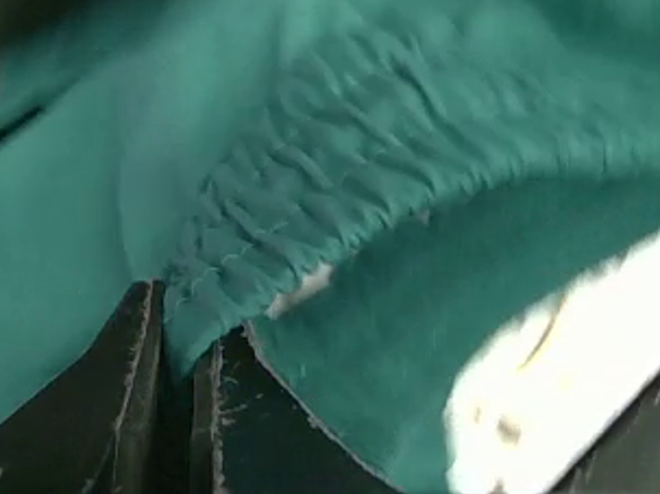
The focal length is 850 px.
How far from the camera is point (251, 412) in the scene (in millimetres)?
90

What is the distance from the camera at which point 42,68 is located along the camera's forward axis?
1.053 feet

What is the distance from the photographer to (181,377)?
10.3 centimetres

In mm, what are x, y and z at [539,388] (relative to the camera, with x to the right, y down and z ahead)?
(101, 68, 440)

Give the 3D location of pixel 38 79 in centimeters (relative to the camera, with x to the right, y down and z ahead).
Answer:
(-11.4, -6.5, 31.9)

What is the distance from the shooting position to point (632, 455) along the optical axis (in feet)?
1.505

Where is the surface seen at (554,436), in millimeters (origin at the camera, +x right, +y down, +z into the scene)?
(109, 92, 443)

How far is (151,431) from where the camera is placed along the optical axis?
8.4 cm

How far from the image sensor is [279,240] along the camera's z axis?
0.126 m

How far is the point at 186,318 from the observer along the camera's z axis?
0.391ft

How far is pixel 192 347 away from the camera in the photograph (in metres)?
0.110

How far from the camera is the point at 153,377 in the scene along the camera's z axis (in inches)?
3.92
